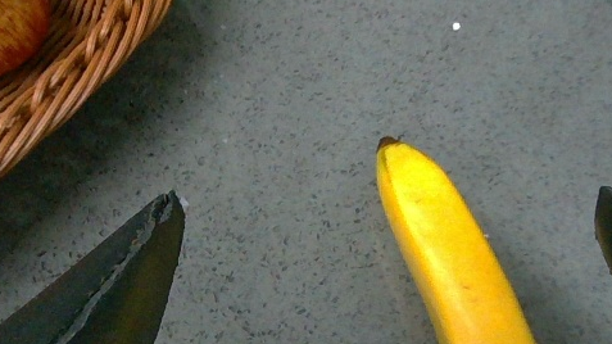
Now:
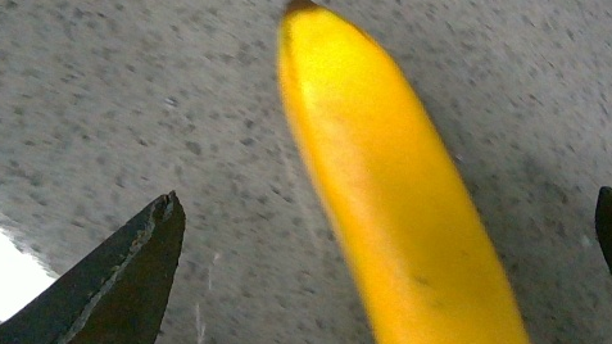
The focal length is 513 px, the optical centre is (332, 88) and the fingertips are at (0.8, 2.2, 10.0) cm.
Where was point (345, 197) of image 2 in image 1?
[419, 243]
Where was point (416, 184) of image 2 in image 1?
[459, 236]
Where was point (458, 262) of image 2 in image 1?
[485, 277]
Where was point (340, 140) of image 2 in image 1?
[416, 212]
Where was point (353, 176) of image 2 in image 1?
[424, 231]
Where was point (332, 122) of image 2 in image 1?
[411, 202]
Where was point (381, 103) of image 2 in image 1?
[439, 192]
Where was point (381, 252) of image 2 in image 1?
[440, 273]
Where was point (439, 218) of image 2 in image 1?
[474, 254]
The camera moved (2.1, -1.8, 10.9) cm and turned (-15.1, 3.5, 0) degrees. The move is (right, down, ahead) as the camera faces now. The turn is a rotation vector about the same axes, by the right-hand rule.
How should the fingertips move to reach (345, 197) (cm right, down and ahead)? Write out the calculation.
Match in image 1: (419, 243)
Lens distortion: small
Without the rotation = (419, 243) rotated by (15.1, -3.5, 0) degrees = (384, 103)
Shift in y = 103 − 197 = -94 px
Pixels from centre = 103 − 88 = 15 px
Depth = (focal length × move down − pixels from centre × move ahead) / shift = (513 × (-1.8) − 15 × 10.9) / (-94) = (-923.4 − 163.5) / (-94) = -1086.9 / (-94) = 11.6 cm
Right of the camera = (x − centre x) × depth / focal length = (345 − 332) × 11.6 / 513 = 0.3 cm
Down from the camera = (y − centre y) × depth / focal length = (197 − 88) × 11.6 / 513 = 2.5 cm
Offset = (right, down, depth) − fingertips = (0.3, 2.5, 11.6) − (0.8, 2.2, 10.0) = (-0.5, 0.3, 1.6) cm
Would closing now pinch that exact spot? maybe
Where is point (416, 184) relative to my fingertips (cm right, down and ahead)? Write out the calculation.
Match in image 1: (459, 236)
Lens distortion: small
Without the rotation = (459, 236) rotated by (15.1, -3.5, 0) degrees = (422, 96)
Shift in y = 96 − 184 = -88 px
Pixels from centre = 96 − 88 = 8 px
Depth = (focal length × move down − pixels from centre × move ahead) / shift = (513 × (-1.8) − 8 × 10.9) / (-88) = (-923.4 − 87.2) / (-88) = -1010.6 / (-88) = 11.5 cm
Right of the camera = (x − centre x) × depth / focal length = (416 − 332) × 11.5 / 513 = 1.9 cm
Down from the camera = (y − centre y) × depth / focal length = (184 − 88) × 11.5 / 513 = 2.2 cm
Offset = (right, down, depth) − fingertips = (1.9, 2.2, 11.5) − (0.8, 2.2, 10.0) = (1.1, 0.0, 1.5) cm
Would closing now pinch that exact spot? maybe
